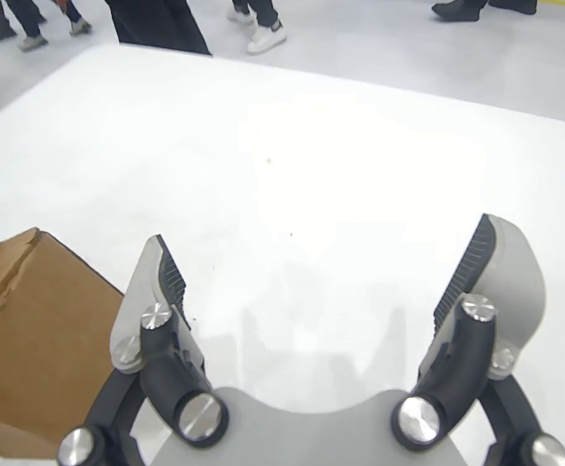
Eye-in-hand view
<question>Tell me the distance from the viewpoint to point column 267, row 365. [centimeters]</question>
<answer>About 22.6 cm.</answer>
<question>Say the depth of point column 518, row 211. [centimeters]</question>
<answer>25.4 cm from the camera.</answer>
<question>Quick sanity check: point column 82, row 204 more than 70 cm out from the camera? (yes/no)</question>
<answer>no</answer>
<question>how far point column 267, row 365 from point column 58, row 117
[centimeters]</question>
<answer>About 51.5 cm apart.</answer>
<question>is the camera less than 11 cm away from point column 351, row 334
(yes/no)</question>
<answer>no</answer>
